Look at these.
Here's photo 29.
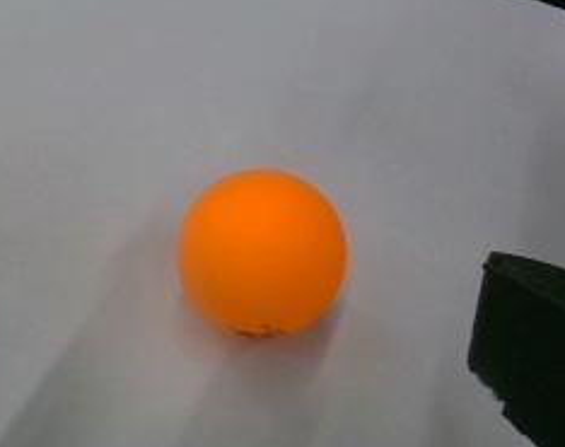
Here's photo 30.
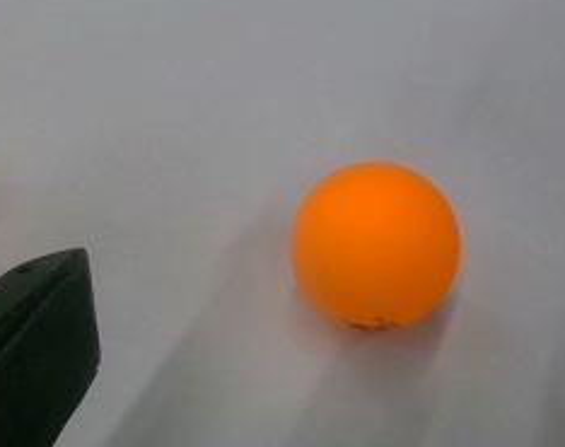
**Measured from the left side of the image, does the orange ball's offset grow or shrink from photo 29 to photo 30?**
grow

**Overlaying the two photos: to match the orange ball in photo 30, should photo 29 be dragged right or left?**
right

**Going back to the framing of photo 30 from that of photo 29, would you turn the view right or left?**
left

